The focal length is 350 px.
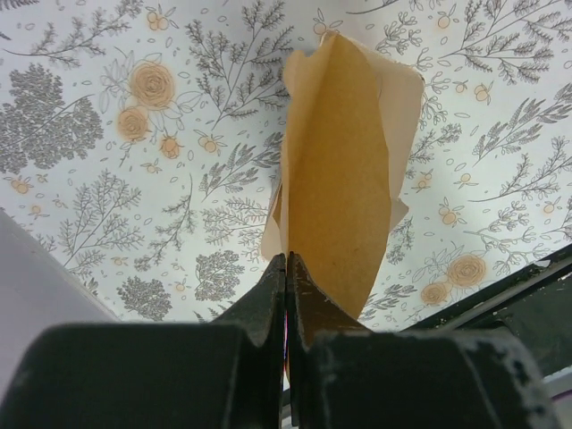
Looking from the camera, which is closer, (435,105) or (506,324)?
(435,105)

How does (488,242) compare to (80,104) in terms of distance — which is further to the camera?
(488,242)

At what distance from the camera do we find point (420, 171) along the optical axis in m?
0.326

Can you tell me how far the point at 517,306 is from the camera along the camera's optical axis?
0.375 m

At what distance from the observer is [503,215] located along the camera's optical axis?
339 mm

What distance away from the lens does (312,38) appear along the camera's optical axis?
288 millimetres

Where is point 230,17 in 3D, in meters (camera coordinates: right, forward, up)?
(-0.050, 0.285, 0.162)

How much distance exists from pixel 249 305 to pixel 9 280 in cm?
42.8

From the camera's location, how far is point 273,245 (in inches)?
13.83

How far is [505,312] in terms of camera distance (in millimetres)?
379

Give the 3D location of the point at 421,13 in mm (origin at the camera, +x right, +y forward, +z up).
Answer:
(104, 277, 161)

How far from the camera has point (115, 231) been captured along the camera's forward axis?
36.5 cm

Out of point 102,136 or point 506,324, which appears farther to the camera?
point 506,324

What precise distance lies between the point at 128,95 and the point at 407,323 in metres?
0.369

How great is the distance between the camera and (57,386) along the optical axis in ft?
0.099

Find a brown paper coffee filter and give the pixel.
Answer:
(349, 161)

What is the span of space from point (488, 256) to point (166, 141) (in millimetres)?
339

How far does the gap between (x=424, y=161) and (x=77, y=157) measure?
1.083 feet
